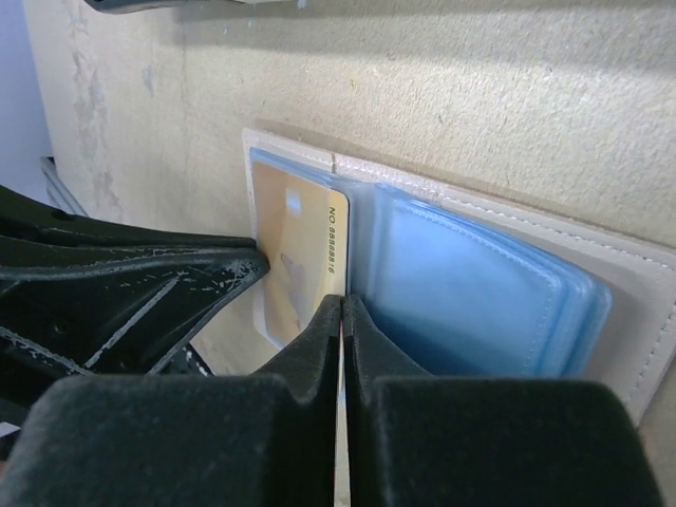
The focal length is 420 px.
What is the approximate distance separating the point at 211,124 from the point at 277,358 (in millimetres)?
153

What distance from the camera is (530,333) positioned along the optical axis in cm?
10.2

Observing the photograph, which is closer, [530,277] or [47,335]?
[530,277]

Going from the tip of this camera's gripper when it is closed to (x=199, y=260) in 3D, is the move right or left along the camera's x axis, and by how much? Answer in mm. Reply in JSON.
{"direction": "left", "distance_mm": 57}

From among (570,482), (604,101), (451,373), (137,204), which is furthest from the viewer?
(137,204)

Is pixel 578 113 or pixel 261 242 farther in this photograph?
pixel 261 242

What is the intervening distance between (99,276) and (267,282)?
0.067 metres

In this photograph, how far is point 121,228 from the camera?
0.168 m

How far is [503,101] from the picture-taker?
9.8cm

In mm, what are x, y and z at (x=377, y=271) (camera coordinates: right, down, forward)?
(11, 4, 137)

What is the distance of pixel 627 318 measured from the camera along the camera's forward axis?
90 millimetres

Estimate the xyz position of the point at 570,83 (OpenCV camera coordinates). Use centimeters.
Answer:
(4.8, -3.7, 8.7)

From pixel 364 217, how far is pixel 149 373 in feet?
0.383

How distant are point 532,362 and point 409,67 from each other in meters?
0.085

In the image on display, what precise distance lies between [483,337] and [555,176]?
45 mm

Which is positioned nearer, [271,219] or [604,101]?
[604,101]

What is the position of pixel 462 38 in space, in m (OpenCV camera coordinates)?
(0.029, -0.055, 0.102)

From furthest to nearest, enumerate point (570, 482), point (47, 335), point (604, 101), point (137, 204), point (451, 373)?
1. point (137, 204)
2. point (47, 335)
3. point (451, 373)
4. point (604, 101)
5. point (570, 482)

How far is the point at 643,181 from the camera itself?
82 mm

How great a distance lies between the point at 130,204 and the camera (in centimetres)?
33.4

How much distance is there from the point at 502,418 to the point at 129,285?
159 mm

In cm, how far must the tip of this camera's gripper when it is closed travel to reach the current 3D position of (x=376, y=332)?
4.5

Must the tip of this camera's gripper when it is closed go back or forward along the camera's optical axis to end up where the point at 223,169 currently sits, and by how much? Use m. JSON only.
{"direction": "forward", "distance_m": 0.056}

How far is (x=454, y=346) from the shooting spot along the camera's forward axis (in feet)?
0.396

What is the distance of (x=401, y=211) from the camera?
12.5cm

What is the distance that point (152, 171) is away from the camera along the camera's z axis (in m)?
0.279

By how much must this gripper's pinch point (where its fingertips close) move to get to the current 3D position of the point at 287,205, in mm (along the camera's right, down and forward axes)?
(-21, -37, 11)
